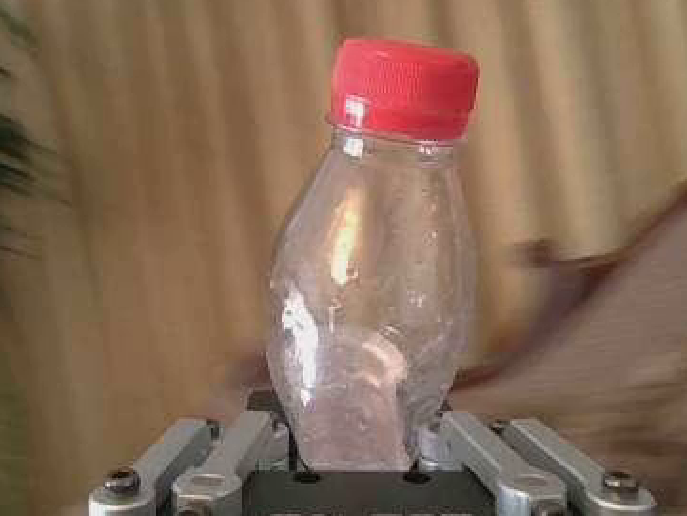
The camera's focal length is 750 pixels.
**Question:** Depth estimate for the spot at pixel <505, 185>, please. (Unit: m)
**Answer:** 1.913 metres

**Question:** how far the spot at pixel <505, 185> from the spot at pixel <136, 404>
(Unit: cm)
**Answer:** 130.0 centimetres

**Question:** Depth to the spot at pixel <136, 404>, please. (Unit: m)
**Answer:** 2.311 metres

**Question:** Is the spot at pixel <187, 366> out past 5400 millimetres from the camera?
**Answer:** No

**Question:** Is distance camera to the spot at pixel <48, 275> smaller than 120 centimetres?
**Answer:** No

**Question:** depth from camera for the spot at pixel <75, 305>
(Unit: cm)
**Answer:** 230.8 centimetres

